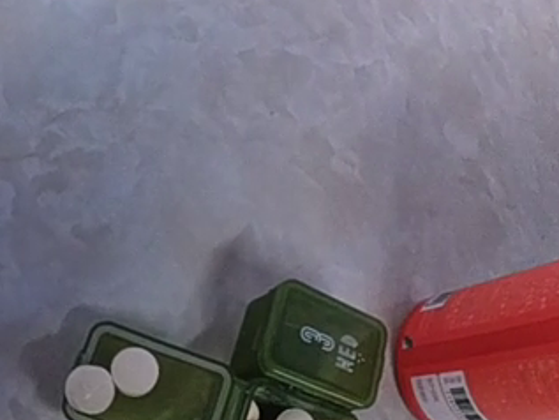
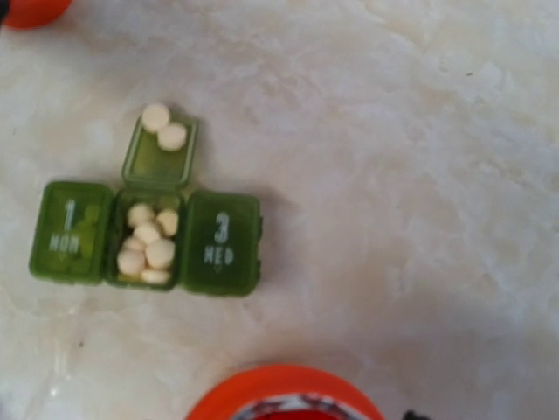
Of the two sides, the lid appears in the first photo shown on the left.
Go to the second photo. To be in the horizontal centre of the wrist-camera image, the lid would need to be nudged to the right.
